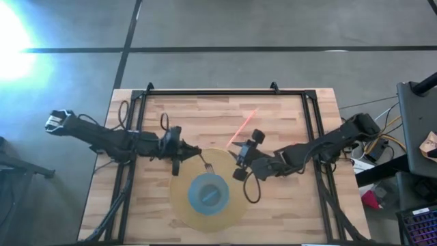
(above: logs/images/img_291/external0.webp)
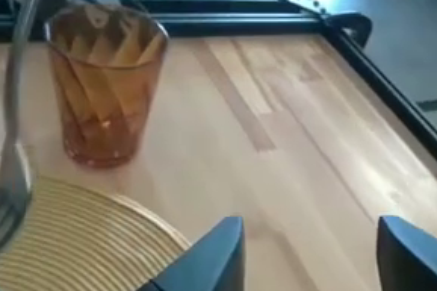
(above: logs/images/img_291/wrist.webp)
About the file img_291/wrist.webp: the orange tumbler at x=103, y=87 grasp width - 73 mm
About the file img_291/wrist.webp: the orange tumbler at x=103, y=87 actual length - 132 mm
